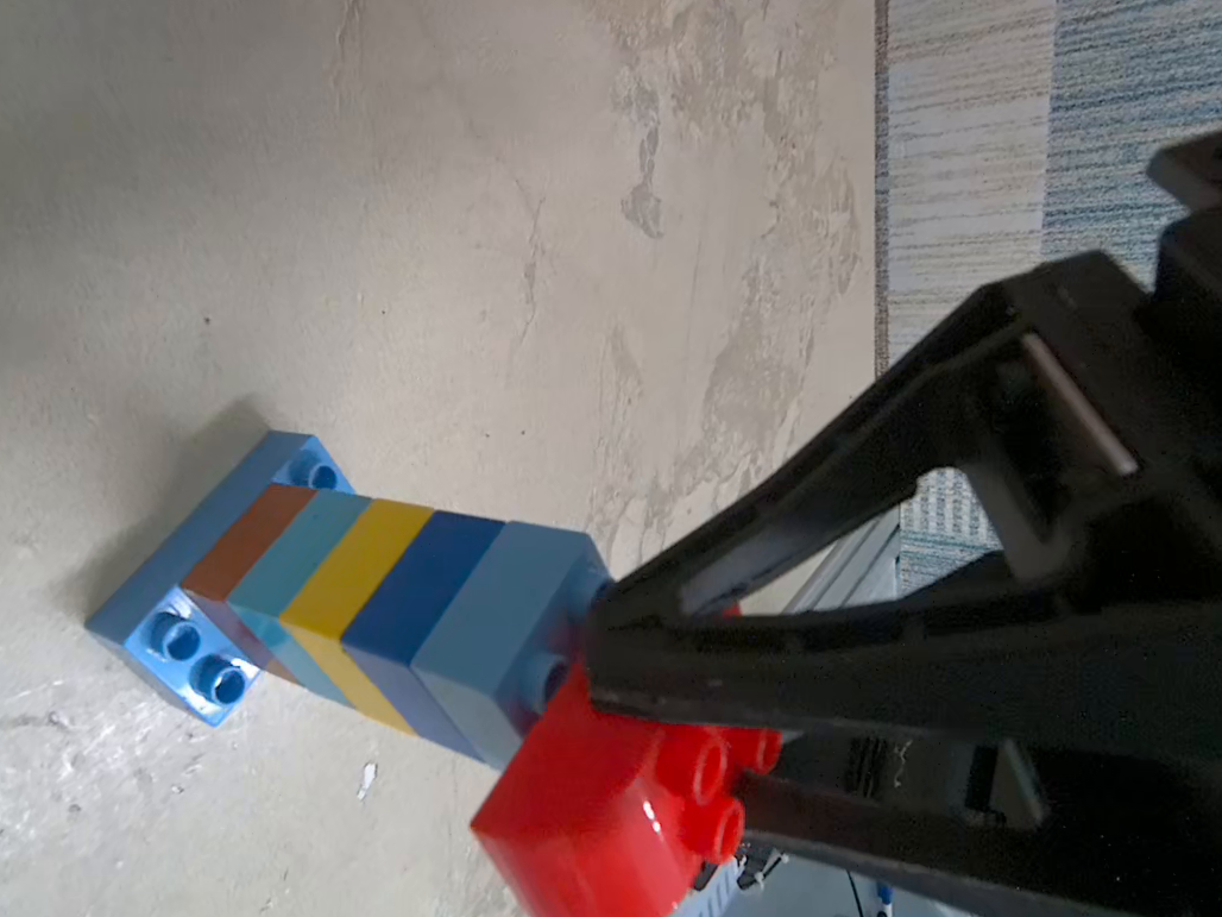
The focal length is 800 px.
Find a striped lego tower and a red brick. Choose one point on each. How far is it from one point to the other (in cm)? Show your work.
Striped lego tower: pixel (375, 605), depth ≈ 15.1 cm
Red brick: pixel (596, 827), depth ≈ 10.8 cm
Gap in the image plane ≈ 4.7 cm
Depth gap = 15.1 - 10.8 = 4.3 cm
Distance = √(gap in the image plane² + depth gap²) = √(4.7² + 4.3²) = 6.4 cm
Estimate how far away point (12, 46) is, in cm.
15.6
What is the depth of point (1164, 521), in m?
0.091
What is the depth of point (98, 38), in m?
0.168
